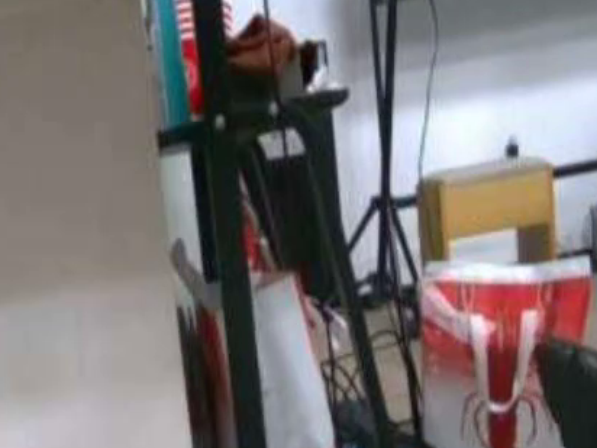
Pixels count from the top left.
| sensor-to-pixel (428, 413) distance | 1.41 m. |
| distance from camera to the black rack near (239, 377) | 0.97 m. |
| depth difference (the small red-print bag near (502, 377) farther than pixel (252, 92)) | 0.35 m. |
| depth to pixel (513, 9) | 3.11 m. |
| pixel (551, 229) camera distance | 2.29 m. |
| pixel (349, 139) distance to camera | 2.90 m. |
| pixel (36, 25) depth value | 0.77 m. |
